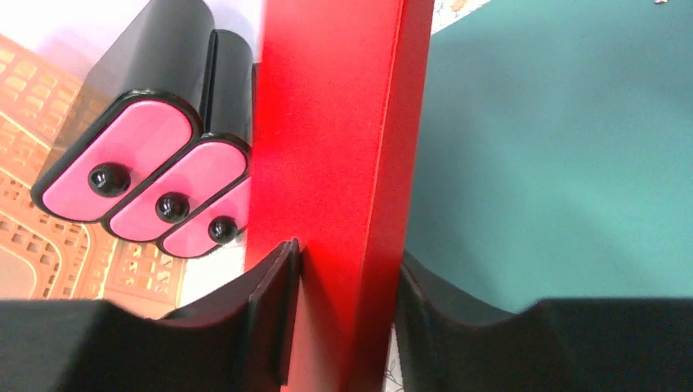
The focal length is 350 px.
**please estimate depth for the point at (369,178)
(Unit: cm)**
10.2 centimeters

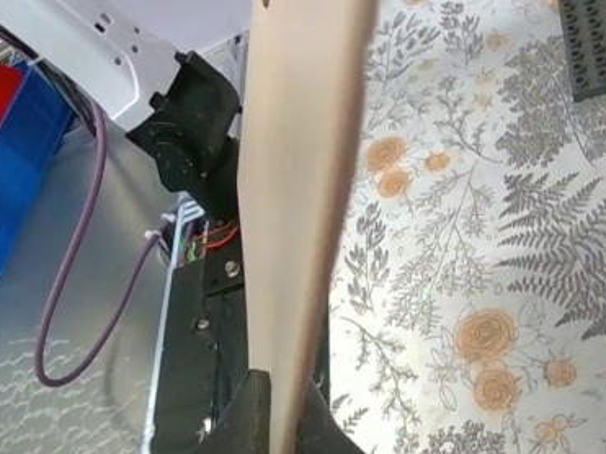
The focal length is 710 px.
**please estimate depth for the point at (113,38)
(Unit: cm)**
53.0 centimeters

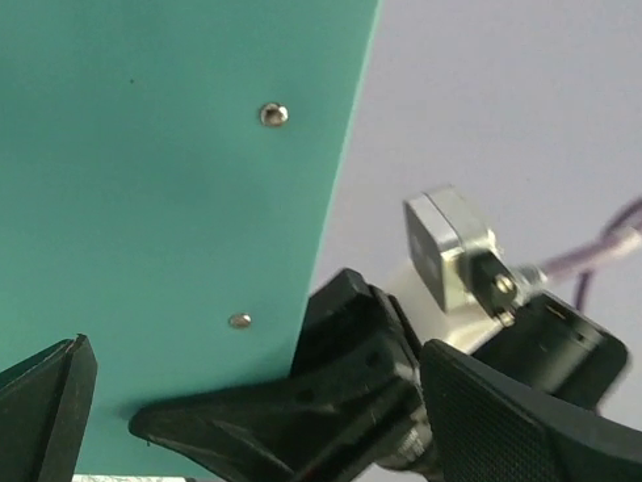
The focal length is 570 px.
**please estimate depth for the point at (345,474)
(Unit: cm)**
25.4 centimeters

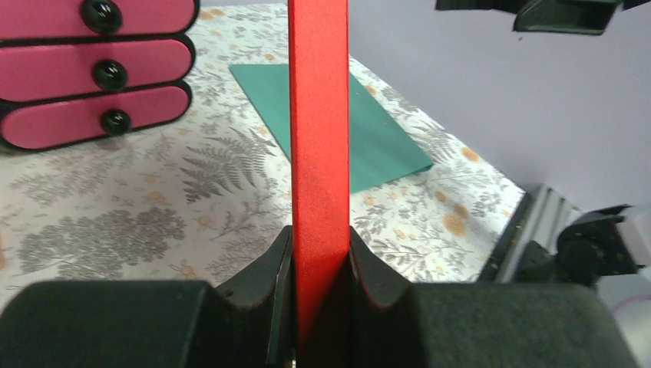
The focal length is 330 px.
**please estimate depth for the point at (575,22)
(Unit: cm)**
26.2 centimeters

